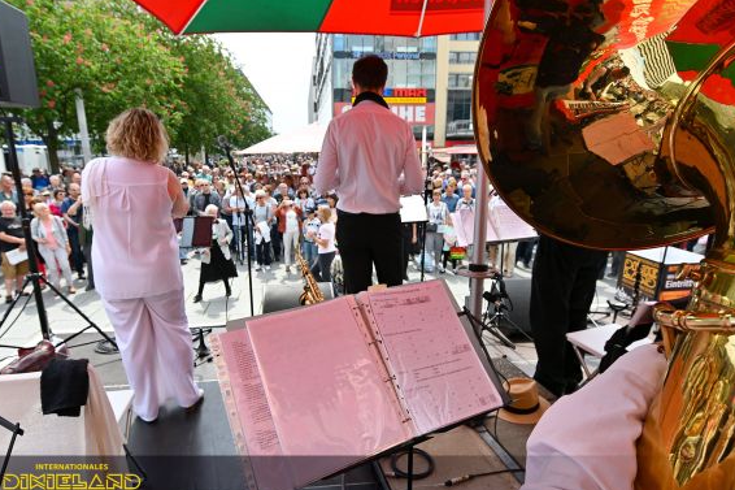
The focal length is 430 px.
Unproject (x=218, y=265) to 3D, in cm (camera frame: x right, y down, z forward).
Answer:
(-209, 29, 599)

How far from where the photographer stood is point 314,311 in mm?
1268

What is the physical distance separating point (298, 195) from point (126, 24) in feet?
31.1

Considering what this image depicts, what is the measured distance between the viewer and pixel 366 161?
2.75 meters

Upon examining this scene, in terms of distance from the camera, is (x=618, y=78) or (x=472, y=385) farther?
(x=472, y=385)

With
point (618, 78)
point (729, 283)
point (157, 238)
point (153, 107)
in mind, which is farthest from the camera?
point (153, 107)

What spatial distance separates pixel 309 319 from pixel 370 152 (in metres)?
1.74

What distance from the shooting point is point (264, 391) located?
3.72 feet

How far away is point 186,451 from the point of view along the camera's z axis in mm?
2563

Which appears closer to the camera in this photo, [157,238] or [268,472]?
[268,472]

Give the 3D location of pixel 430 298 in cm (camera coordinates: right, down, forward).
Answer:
(21, 18, 144)

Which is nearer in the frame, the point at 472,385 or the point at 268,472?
the point at 268,472

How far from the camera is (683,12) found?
93 centimetres

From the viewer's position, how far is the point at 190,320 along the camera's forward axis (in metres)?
5.18

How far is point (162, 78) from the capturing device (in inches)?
616

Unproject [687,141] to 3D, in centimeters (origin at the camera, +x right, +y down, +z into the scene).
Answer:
(51, -16, 67)

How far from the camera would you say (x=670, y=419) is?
22.4 inches

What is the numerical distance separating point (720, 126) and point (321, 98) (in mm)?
65931

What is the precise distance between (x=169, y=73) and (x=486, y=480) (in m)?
17.8

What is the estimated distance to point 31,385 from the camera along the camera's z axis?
1574 mm

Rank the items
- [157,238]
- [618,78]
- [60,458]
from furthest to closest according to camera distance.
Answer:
[157,238] > [60,458] > [618,78]

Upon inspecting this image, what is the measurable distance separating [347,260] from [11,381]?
1.84 meters

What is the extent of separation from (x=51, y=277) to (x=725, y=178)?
7998 mm
